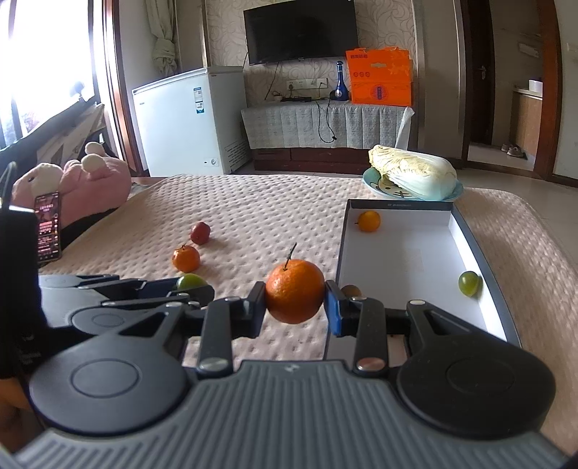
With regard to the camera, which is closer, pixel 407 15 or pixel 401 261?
pixel 401 261

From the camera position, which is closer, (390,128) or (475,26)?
(390,128)

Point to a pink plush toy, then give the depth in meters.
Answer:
[83, 180], 0.483 meters

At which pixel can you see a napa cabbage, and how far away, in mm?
[412,171], 445 mm

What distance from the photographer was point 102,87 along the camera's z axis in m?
1.711

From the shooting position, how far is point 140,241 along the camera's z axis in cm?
43.5

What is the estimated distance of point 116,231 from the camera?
0.474 m

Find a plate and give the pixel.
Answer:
(372,180)

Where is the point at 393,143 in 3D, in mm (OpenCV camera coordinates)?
(671, -520, 1652)

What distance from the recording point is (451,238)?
1.163ft

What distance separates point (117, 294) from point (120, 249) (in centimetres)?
29.0

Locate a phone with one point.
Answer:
[49,226]

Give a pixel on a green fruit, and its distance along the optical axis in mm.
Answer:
(470, 283), 248 mm

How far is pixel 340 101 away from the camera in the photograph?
1.818 meters

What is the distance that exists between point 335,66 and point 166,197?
183.7cm

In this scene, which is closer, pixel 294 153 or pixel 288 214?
pixel 288 214

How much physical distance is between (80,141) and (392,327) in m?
1.485

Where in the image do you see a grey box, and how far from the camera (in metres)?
(502, 299), 0.194 metres

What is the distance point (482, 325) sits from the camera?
0.713ft

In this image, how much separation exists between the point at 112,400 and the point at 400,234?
1.292 ft

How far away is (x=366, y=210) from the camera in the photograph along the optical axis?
404 millimetres

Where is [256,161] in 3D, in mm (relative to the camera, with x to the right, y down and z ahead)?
(-292, -480, 2095)

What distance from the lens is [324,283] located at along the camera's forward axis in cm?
13.6
